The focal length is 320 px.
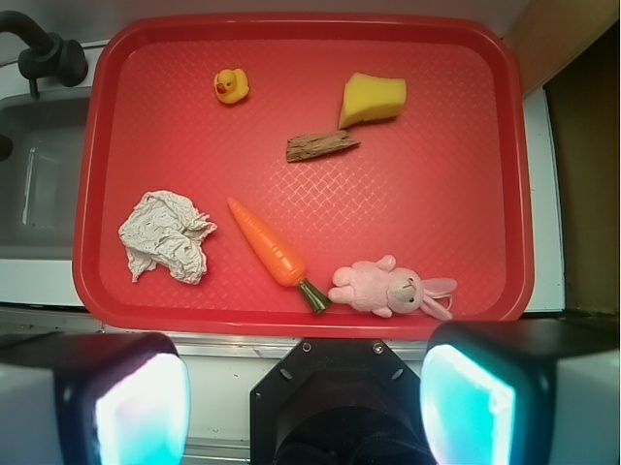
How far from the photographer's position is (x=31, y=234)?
1.003 feet

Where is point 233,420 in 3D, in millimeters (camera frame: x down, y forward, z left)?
(163, 277, 55)

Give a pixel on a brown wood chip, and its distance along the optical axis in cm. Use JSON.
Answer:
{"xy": [319, 146], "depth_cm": 28.9}

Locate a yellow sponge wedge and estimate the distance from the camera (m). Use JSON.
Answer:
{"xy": [374, 101], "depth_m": 0.281}

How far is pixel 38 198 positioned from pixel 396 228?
1.165 feet

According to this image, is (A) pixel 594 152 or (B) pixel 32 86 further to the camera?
(B) pixel 32 86

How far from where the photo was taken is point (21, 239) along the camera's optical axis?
306 mm

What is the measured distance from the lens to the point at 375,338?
0.863 ft

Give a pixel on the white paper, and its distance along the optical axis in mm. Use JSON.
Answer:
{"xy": [168, 236], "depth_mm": 272}

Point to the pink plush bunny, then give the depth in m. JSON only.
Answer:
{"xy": [387, 288], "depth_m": 0.259}

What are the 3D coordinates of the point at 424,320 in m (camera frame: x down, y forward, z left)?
(0.070, 0.266, -0.109)

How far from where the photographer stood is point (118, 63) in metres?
0.31

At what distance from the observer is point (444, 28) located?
29.3 centimetres

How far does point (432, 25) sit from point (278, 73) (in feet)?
0.51

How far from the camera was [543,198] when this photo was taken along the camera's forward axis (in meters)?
0.29

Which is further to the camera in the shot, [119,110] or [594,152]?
[119,110]

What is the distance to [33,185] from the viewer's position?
310mm

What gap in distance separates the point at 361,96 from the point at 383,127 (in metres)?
0.04

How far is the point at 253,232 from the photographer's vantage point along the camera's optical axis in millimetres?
274

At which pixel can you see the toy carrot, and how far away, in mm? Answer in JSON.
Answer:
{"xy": [272, 248], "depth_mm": 270}

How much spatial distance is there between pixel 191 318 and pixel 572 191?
14.25 inches

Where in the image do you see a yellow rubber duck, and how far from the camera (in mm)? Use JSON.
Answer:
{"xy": [230, 84], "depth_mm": 294}
